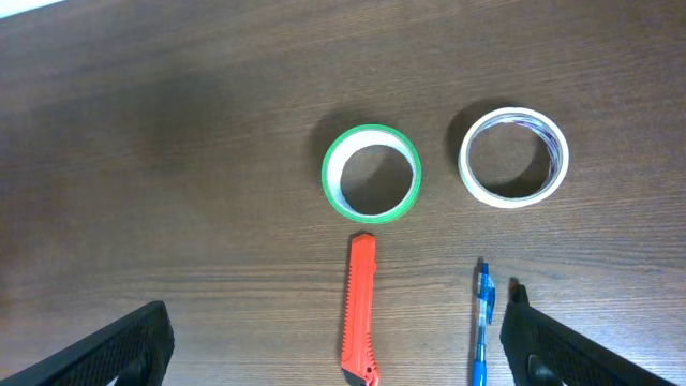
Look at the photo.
(1) To place a cup beside the white tape roll near x=525, y=117 on the side away from the orange cutter, should it go right or left of the white tape roll near x=525, y=117 in the image?
Solution: right
(2) If the white tape roll near x=525, y=117 gets towed away from the middle of the image, which side goes last, right or left?
Solution: left
